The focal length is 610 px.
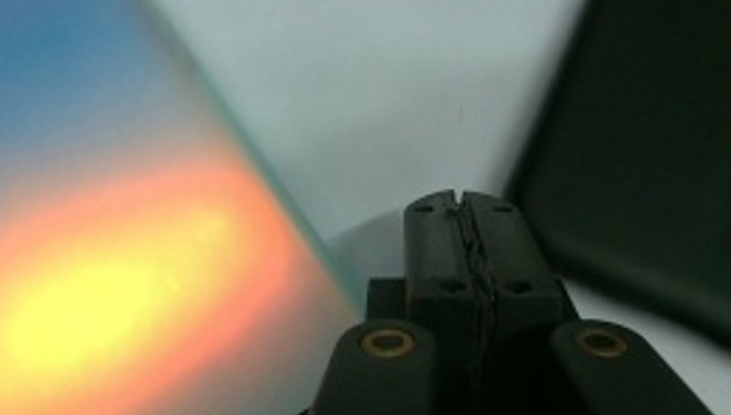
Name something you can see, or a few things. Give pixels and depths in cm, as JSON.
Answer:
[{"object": "iridescent phone case", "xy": [43, 269], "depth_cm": 11.0}]

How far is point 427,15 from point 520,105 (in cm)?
2.9

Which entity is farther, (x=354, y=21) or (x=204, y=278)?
(x=354, y=21)

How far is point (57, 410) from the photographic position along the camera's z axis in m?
0.101

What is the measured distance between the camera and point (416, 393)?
60 millimetres

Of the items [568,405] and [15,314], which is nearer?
[568,405]

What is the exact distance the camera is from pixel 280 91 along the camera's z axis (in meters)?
0.125

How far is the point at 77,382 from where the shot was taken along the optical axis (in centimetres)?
10.2

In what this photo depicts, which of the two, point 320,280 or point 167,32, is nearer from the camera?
point 320,280

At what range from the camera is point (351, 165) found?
119mm

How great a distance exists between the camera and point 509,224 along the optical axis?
0.285ft

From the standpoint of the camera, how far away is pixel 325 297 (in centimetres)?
9.8

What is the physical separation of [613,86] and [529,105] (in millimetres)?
17

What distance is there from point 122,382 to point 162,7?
0.079m

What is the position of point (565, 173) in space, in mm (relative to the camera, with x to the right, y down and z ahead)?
(36, -6, 108)

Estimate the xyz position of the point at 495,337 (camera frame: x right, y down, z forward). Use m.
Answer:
(0.016, 0.016, 0.072)

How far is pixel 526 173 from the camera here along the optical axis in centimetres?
11.0

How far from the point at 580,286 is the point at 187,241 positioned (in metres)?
0.071
